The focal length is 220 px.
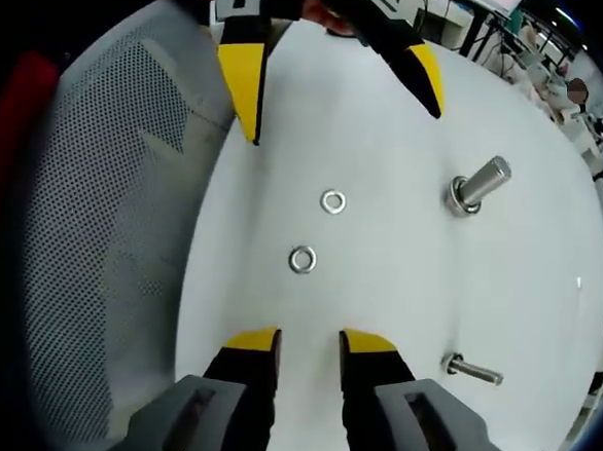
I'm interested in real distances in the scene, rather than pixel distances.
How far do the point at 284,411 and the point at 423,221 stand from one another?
0.183m

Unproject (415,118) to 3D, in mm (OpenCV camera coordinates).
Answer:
(122, -117, 192)

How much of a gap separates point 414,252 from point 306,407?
0.468 feet

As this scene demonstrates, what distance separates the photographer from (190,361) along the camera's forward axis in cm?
13.0

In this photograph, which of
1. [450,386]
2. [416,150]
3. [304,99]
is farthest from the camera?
[304,99]

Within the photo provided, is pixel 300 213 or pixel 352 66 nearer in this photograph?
pixel 300 213

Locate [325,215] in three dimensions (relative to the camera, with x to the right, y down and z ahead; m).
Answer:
(0.018, -0.008, 0.161)

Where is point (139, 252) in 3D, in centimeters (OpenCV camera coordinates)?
(-14.4, 2.2, 15.4)

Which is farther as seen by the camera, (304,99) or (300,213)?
(304,99)

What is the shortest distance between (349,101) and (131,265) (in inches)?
10.28

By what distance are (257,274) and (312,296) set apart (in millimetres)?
41

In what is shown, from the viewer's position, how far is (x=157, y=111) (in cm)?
16.5

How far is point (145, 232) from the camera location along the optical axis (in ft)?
0.535

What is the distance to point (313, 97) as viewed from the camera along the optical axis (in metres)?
0.202

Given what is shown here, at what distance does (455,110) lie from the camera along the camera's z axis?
0.659 feet

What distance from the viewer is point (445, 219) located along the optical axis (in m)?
0.157

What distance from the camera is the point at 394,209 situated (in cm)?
16.1

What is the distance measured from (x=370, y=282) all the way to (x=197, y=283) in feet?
0.422

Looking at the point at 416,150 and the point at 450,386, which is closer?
the point at 450,386

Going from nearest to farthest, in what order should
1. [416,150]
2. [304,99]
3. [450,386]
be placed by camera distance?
[450,386] < [416,150] < [304,99]

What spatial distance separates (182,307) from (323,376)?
0.386 ft

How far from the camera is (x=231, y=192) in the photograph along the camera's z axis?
170mm

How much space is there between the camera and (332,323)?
0.138 meters
